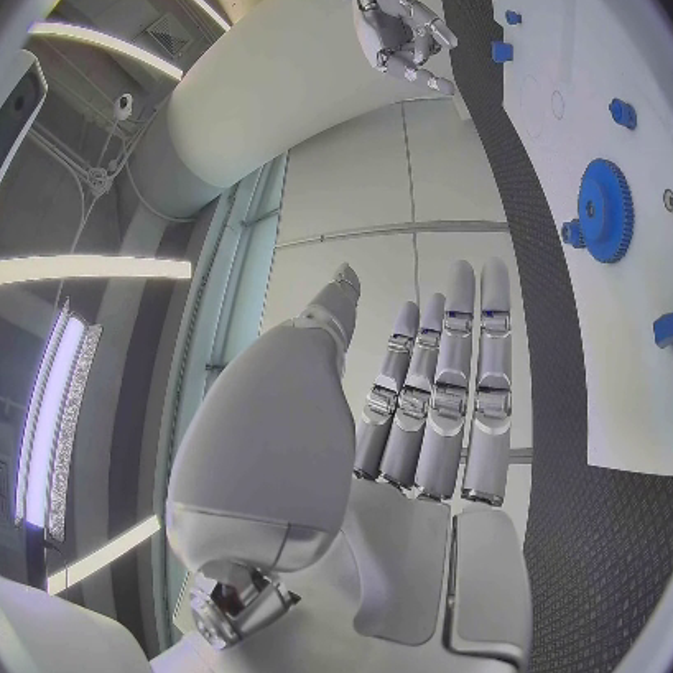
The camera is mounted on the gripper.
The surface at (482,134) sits 324 mm from the camera.
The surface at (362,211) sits 1049 mm from the camera.
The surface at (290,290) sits 1154 mm from the camera.
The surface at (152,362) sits 1478 mm from the camera.
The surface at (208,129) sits 934 mm from the camera.
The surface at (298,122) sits 1053 mm from the camera.
